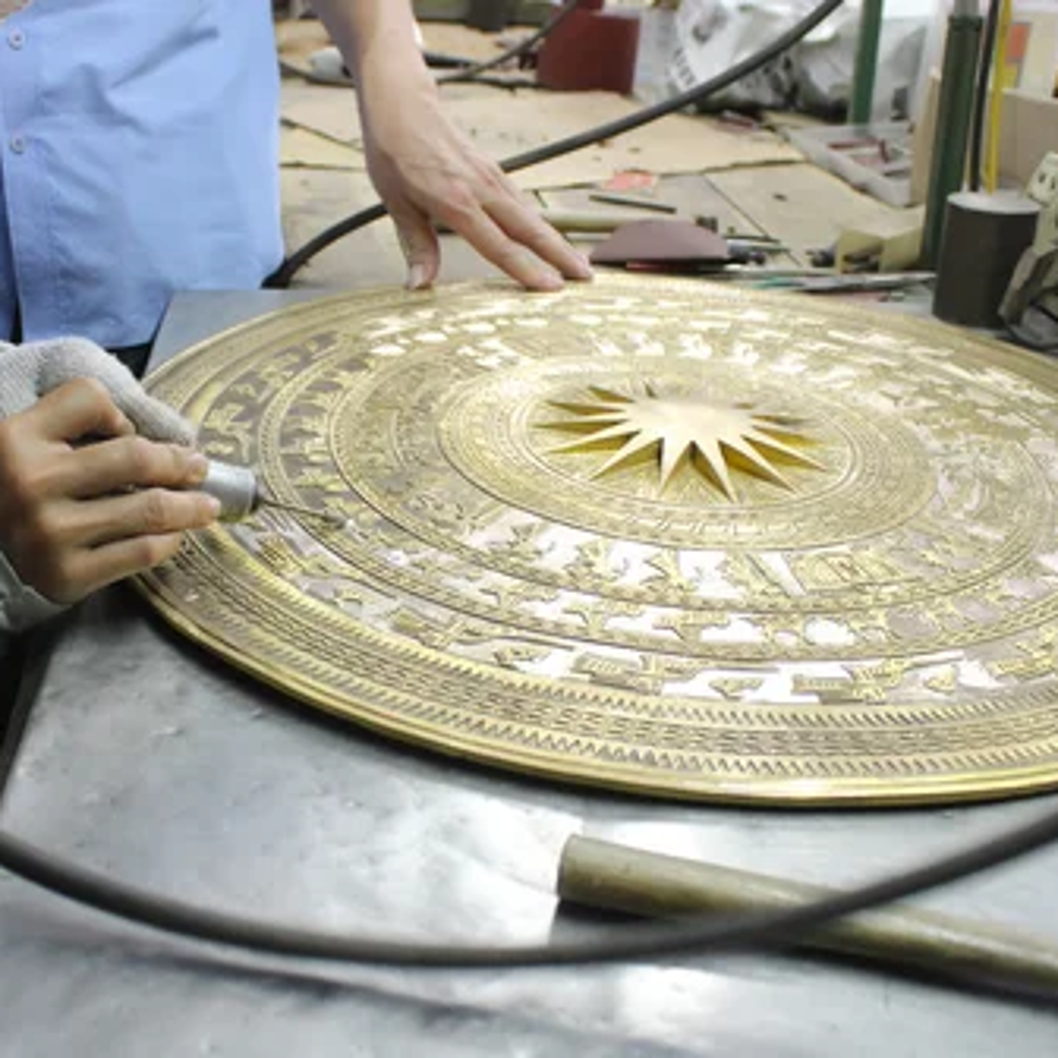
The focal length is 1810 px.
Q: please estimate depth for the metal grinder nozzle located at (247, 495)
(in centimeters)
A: Roughly 91.3 cm.
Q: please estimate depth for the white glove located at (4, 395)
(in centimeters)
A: Roughly 102.6 cm.
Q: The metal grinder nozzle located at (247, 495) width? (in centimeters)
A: Somewhere near 2.7 cm.
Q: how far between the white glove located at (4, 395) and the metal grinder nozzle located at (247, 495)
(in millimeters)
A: About 192 mm apart.
